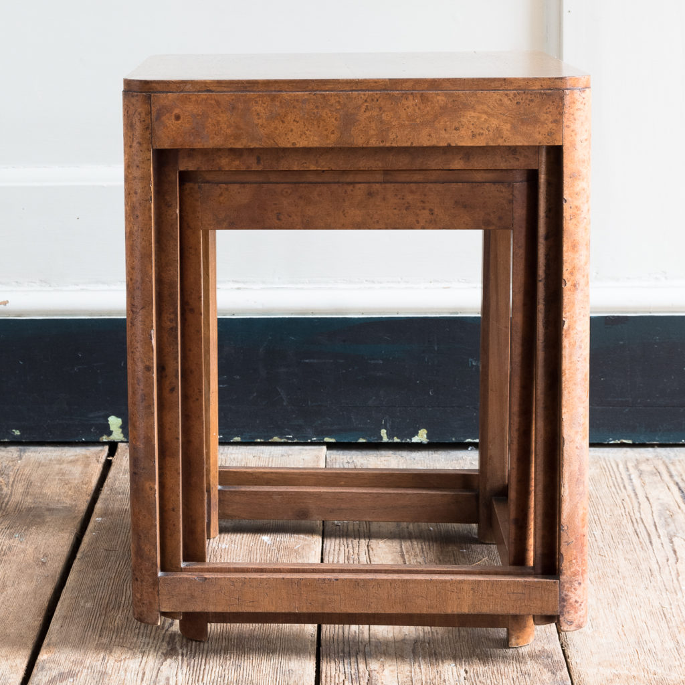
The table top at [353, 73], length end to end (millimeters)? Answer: In real life, the table top at [353, 73] is about 452 millimeters long.
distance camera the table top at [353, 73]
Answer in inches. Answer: Along the camera's viewing axis, the table top at [353, 73] is 53.5 inches out.
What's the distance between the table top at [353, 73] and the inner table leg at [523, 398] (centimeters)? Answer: The table top at [353, 73] and the inner table leg at [523, 398] sit about 36.4 centimeters from each other.
